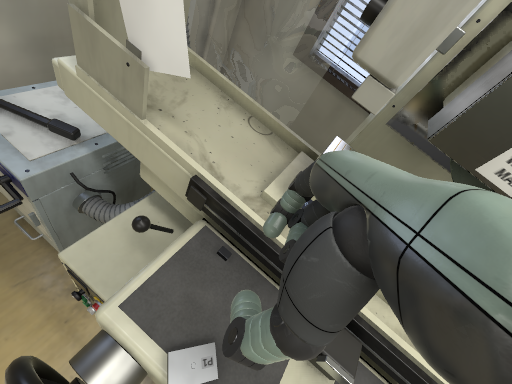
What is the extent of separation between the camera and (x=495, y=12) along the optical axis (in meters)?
0.397

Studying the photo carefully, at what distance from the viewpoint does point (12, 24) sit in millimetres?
801

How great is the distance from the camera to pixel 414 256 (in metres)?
0.063

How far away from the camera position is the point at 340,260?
0.085 m

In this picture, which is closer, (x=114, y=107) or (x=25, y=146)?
(x=114, y=107)

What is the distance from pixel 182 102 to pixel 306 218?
0.433m

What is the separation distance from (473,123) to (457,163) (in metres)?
0.051

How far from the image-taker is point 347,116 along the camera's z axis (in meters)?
1.102

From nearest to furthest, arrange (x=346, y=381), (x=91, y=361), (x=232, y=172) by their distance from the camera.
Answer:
(x=91, y=361) → (x=346, y=381) → (x=232, y=172)

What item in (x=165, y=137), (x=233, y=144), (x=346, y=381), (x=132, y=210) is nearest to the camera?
(x=346, y=381)

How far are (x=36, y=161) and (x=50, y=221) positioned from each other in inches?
10.11

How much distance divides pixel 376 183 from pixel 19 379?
0.370 m

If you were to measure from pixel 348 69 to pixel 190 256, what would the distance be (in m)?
5.100

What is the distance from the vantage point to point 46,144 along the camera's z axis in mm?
692

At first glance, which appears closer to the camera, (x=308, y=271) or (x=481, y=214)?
(x=481, y=214)

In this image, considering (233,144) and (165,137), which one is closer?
(165,137)

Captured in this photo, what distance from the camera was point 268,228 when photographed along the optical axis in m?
0.207

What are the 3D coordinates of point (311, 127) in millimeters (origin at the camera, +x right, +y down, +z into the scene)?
(287, -334, 1222)

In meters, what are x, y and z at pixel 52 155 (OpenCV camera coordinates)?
(-0.592, -0.106, 0.686)

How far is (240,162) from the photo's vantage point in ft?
1.552

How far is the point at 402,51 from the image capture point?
271mm

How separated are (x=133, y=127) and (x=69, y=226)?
0.739 m

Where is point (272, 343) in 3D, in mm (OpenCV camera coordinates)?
(8, 72, 112)
